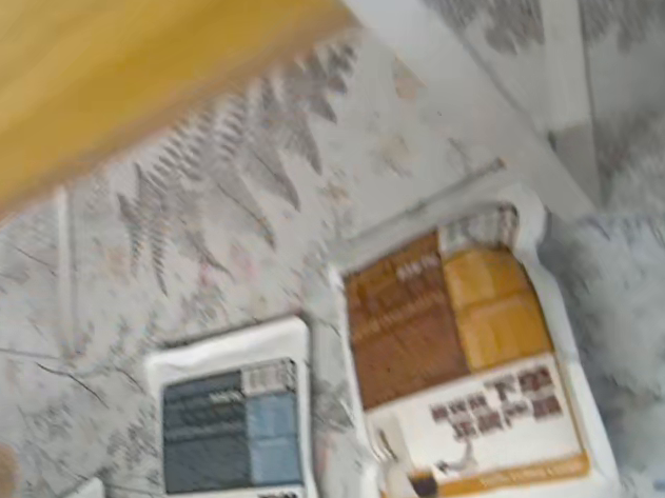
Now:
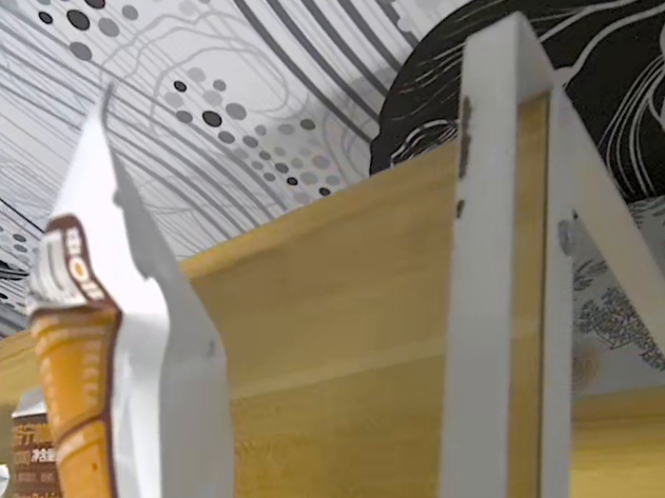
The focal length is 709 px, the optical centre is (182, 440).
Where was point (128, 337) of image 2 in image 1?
moved
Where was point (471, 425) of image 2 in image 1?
out of view
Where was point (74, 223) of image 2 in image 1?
moved
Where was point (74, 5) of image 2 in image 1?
out of view
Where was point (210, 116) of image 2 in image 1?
out of view
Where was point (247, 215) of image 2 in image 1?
out of view
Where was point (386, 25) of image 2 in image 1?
out of view
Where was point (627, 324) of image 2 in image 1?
out of view
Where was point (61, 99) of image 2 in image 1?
out of view
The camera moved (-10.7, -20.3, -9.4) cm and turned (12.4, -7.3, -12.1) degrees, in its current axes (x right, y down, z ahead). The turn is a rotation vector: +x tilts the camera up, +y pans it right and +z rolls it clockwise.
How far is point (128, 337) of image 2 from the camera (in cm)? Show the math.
Same point in image 1: it moved, so can't triangulate
Depth ≈ 10.1 cm
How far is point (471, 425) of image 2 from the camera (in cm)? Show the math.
Same point in image 1: out of view, so can't triangulate
Depth ≈ 13.4 cm
